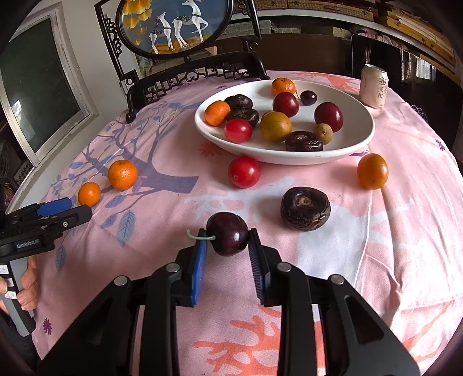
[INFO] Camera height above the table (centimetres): 13.2
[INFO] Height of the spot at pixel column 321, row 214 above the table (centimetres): 1.9
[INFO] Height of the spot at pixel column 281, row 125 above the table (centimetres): 3.3
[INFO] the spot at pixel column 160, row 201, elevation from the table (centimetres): 0.0
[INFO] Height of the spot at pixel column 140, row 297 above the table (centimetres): 6.1
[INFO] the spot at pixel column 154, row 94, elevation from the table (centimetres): 2.5
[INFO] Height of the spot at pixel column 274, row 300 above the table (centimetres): 4.6
